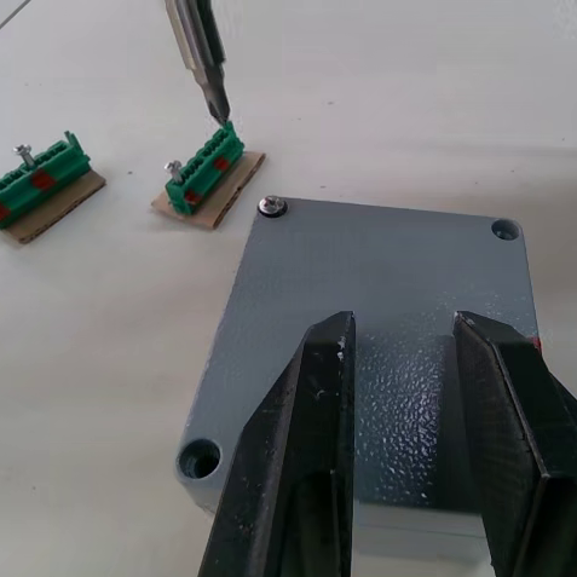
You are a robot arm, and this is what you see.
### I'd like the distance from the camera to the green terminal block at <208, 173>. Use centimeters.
Depth: 19.9 cm.

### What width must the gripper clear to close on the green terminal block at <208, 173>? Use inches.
Probably around 0.6 in.

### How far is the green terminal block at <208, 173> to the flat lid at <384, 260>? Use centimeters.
approx 11.4 cm

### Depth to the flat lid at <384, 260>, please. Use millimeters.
Estimated at 119 mm.

